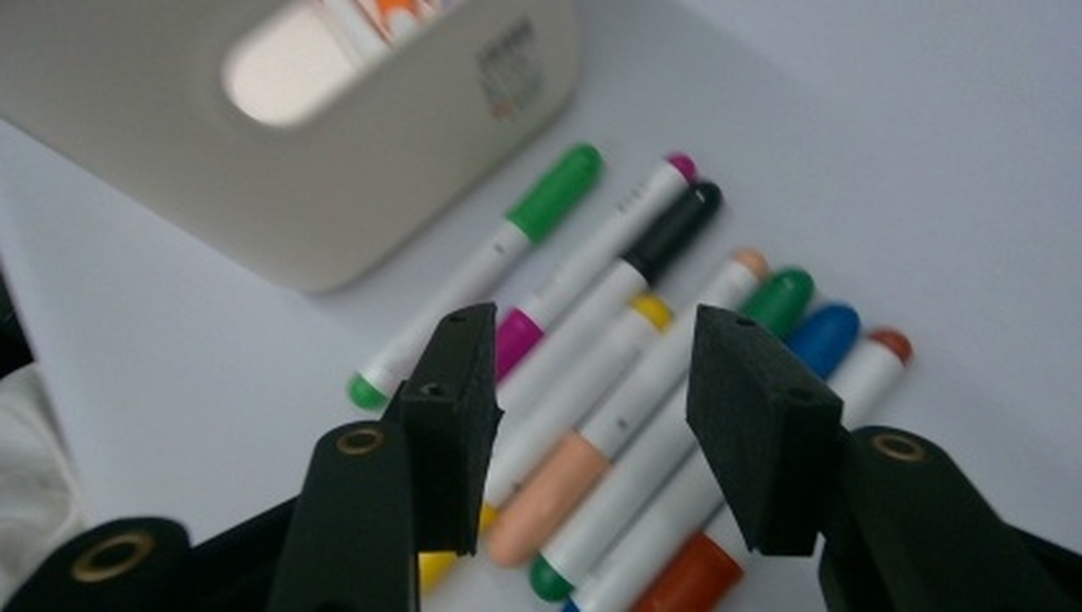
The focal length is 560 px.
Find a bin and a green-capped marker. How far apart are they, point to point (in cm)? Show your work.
Bin: pixel (384, 141), depth ≈ 18.4 cm
Green-capped marker: pixel (555, 192), depth ≈ 21.9 cm
Gap across the image ≈ 5.8 cm
Depth gap = 21.9 - 18.4 = 3.5 cm
Distance = √(gap across the image² + depth gap²) = √(5.8² + 3.5²) = 6.8 cm
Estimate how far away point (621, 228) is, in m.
0.21
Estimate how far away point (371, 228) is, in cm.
21.0
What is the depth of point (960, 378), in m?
0.18
